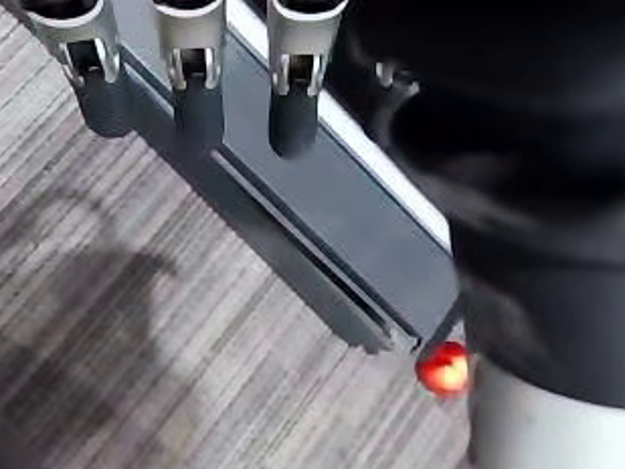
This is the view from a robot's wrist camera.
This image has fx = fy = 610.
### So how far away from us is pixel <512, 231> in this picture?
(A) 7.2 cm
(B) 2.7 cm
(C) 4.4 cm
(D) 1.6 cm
A

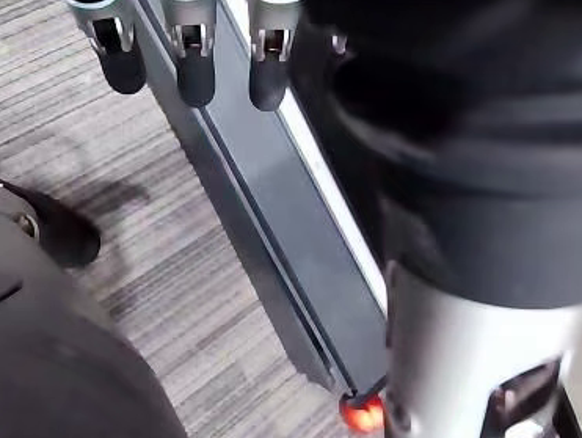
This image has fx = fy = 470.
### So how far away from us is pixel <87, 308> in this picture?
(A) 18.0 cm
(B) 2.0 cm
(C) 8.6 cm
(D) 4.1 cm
A

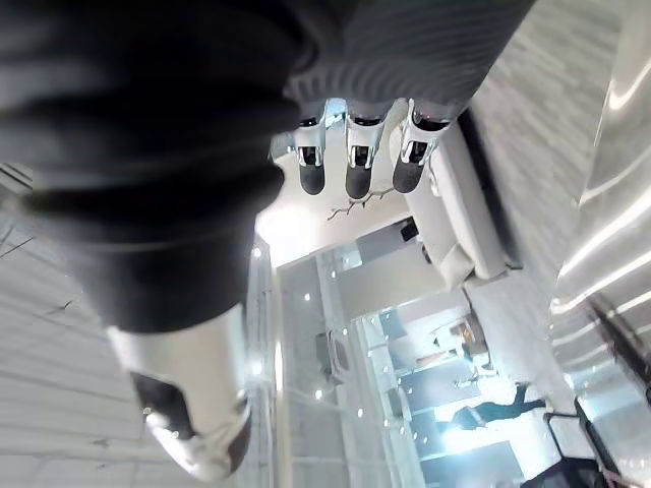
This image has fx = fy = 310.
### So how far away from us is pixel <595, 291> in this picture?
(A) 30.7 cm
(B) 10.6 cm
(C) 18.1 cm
A

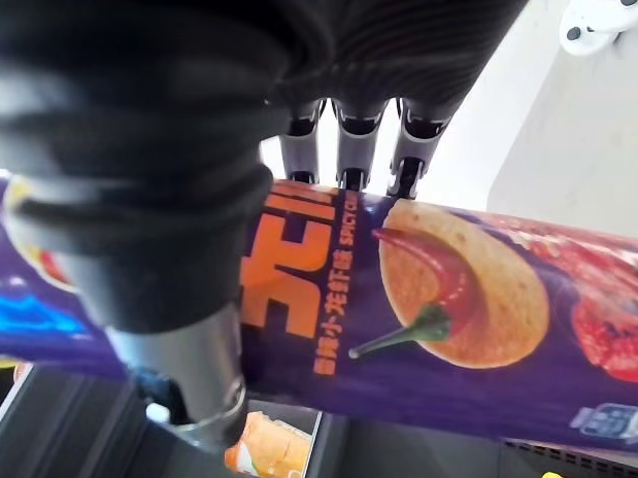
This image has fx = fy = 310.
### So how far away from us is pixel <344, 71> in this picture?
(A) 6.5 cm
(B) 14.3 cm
A

